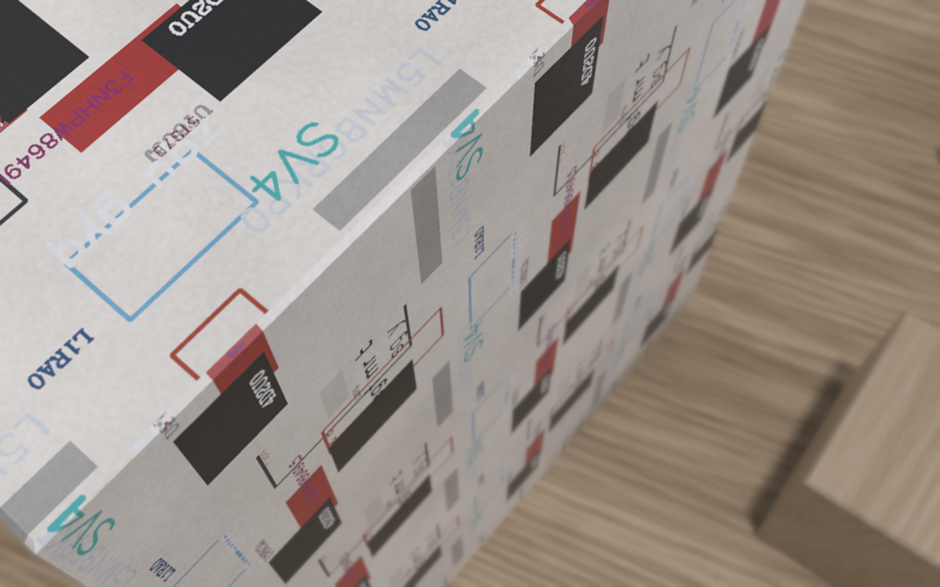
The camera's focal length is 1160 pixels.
Question: Say the depth of pixel x=527, y=329. In inches, please. Just the number.
Answer: 8.3

Question: From the camera's point of view, which is nearer: pixel x=832, y=213 or pixel x=385, y=374?
Answer: pixel x=385, y=374

Question: Judging from the image, how far is pixel x=832, y=213 from pixel x=395, y=97 in inches? Just the number.
Answer: 10.5

Question: Distance of pixel x=795, y=458 from camera < 5.5in? Return a boolean.
Answer: false

Question: Is the separation between pixel x=352, y=73 and the camera under 4in? Return a boolean.
Answer: false

Question: Is the camera more than 4in away from pixel x=395, y=97? Return a boolean.
Answer: true

Question: Where along the depth axis is pixel x=13, y=127, counting from the camera in inches? Just the number.
Answer: 5.1

Question: Between pixel x=352, y=73 and pixel x=13, y=127, how far is it in inches? Just the number.
Answer: 1.5

